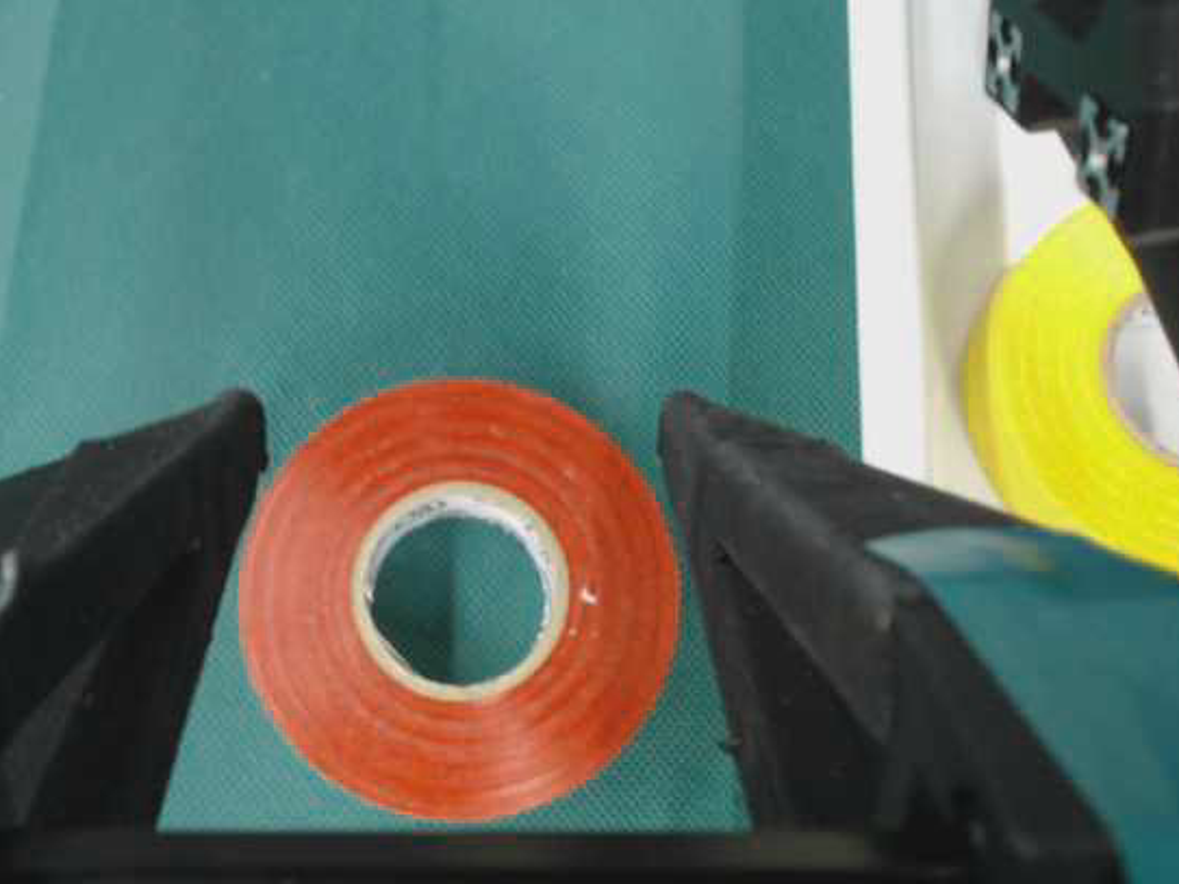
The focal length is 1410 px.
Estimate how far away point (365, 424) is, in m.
0.24
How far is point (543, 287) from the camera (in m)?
0.27
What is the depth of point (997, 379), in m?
0.25
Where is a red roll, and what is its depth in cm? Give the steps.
Position in the image: (417, 455)
Opposite edges: (239, 600), (678, 600)
Size in the image = 678 - 239 = 439 px
Physical size ~ 7.4 cm
Depth = focal length * physical size / size in the image = 1410 * 7.4 / 439 = 23.8 cm
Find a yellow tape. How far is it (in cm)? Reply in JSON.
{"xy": [1060, 450], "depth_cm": 24.4}
